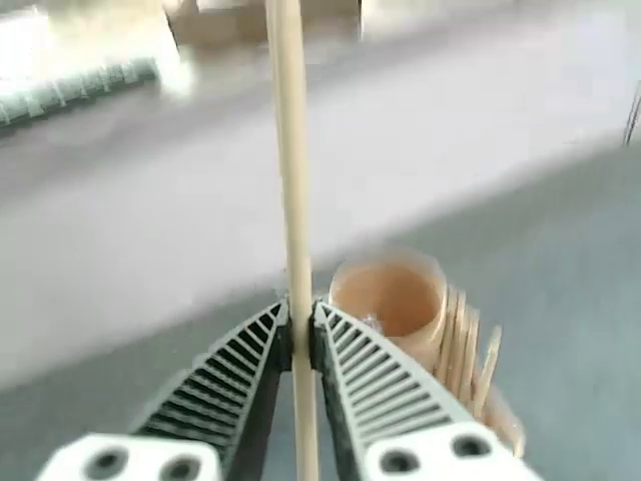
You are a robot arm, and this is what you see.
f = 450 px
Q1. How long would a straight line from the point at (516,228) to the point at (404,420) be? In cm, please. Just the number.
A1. 47.8

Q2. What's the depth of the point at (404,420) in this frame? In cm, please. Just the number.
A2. 8.3

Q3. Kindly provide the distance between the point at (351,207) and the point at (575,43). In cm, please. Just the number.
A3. 35.8

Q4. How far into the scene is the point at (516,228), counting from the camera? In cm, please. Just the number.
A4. 51.2

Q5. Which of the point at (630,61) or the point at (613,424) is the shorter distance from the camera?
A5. point at (613,424)

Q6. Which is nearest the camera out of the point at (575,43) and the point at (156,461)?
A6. point at (156,461)

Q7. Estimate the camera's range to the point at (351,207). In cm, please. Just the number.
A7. 59.4

